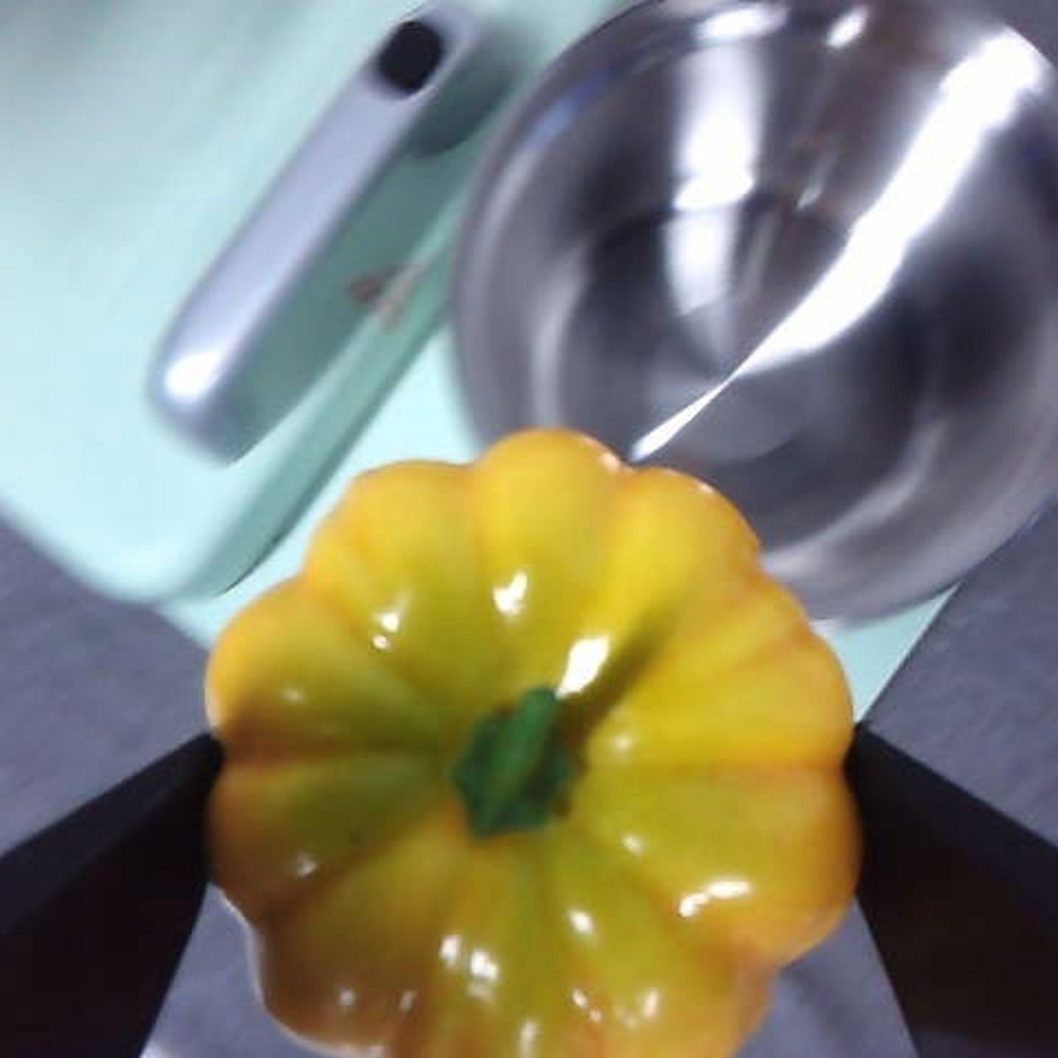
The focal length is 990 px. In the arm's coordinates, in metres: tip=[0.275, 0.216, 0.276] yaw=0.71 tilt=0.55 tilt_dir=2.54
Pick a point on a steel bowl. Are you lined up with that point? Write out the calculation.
Steel bowl: at (790, 247)
Going straight down, the gripper lands at: (534, 764)
Gap right in the image ≈ 0.052 m
Gap up in the image ≈ 0.134 m
Image right, in the arm's axes = (cos(yaw), sin(yaw)) = (cos(0.71), sin(0.71)) = (0.758, 0.652)
Image up, in the arm's axes = (-sin(yaw), cos(yaw)) = (-0.652, 0.758)
Move = gap right * image right + gap up * image up = 0.052 * (0.758, 0.652) + 0.134 * (-0.652, 0.758) = (-0.048, 0.135) m
Goal = tip + move = (0.275, 0.216) + (-0.048, 0.135) = (0.227, 0.351) m
Distance to move = sqrt((-0.048)^2 + 0.135^2) = 0.143 m
Lined up (within 0.02 m)? 0.143 >= 0.02, so no
